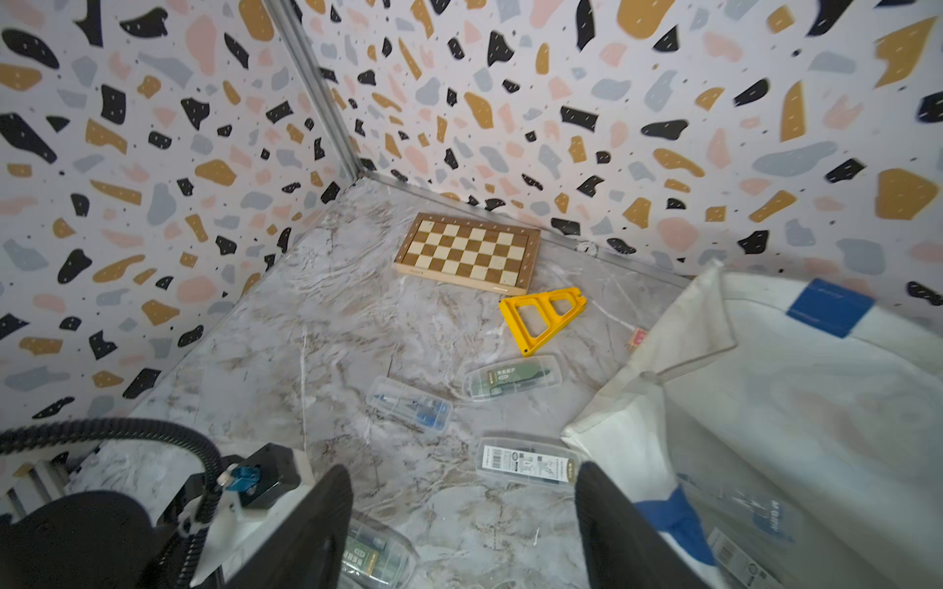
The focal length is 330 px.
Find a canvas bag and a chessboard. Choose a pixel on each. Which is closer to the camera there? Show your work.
Canvas bag: pixel (816, 398), depth ≈ 30.4 cm
Chessboard: pixel (466, 253), depth ≈ 57.2 cm
Compare the depths: 30.4 < 57.2
Answer: canvas bag
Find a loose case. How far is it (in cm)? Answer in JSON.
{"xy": [528, 461], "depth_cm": 40.3}
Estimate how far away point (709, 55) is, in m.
0.341
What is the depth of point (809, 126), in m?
0.340
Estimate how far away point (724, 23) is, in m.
0.320
